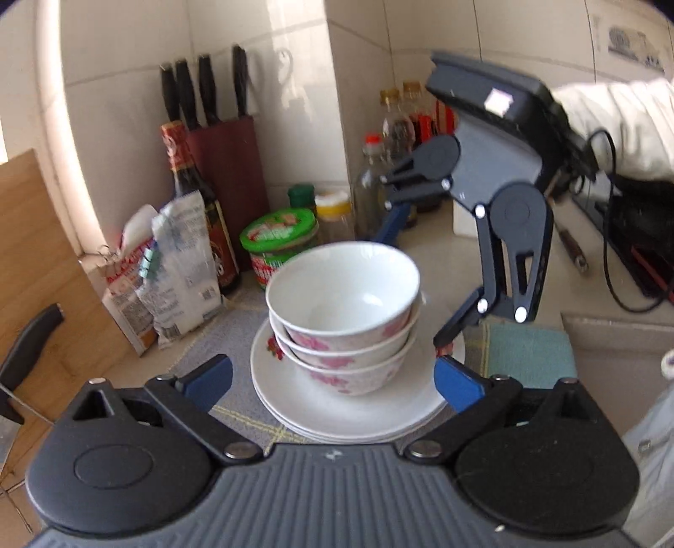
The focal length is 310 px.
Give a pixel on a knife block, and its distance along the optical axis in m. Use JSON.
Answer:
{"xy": [229, 168], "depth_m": 0.405}

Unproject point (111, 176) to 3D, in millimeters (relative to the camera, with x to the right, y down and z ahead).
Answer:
(-300, -143, 329)

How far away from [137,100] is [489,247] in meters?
0.479

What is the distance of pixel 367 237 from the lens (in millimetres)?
464

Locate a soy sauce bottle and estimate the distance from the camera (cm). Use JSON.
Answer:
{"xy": [220, 239], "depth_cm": 39.4}

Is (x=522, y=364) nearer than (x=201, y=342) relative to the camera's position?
Yes

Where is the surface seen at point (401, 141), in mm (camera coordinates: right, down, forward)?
(108, -226, 460)

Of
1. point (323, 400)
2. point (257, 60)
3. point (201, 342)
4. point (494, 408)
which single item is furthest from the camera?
point (257, 60)

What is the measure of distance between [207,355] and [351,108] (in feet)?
1.268

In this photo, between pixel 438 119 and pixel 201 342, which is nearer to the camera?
pixel 201 342

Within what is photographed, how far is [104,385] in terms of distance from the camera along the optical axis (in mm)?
77

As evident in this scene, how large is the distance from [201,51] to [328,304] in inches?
19.27

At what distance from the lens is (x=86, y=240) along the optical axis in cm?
36.4

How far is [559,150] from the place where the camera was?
15.2 cm

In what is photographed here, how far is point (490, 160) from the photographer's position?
0.190m

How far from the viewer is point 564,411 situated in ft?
0.241

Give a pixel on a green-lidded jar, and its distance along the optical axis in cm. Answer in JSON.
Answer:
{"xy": [279, 235], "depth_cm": 38.3}

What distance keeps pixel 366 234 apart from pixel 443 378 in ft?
1.142

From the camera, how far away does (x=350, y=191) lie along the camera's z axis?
17.75 inches

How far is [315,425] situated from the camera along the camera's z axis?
20.6 cm
